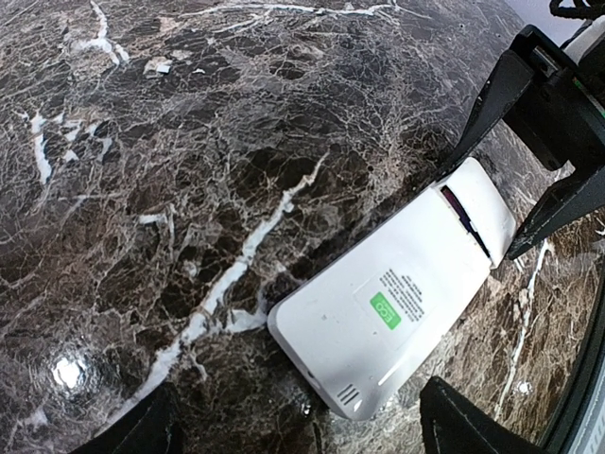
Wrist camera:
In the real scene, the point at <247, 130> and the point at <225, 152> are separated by 0.6in, point to point.
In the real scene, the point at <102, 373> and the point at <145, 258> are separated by 1.9in, point to point.
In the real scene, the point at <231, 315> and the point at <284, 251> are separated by 1.3in, point to point.
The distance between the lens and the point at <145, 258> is 4.5in.
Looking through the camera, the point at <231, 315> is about 4.7in away.
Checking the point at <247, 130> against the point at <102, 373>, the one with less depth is the point at <102, 373>.
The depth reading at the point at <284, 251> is 5.3in.
